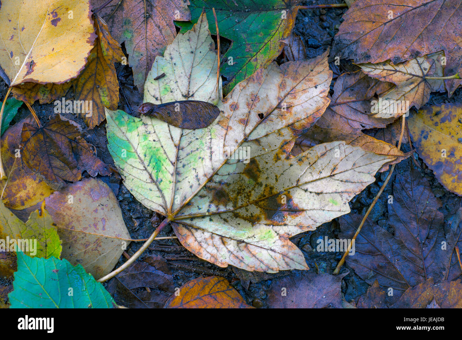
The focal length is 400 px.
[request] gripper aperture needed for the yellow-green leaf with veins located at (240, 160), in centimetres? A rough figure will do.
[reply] 12 centimetres.
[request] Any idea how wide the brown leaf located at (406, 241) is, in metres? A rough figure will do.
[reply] 0.06 metres.
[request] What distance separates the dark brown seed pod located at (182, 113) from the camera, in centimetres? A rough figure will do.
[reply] 19 centimetres.
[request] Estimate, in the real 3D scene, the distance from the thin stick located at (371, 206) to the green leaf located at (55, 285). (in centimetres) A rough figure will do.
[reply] 16 centimetres.
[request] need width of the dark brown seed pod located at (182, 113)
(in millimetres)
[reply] 13 millimetres.
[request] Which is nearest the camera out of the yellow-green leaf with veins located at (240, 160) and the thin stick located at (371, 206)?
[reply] The yellow-green leaf with veins.
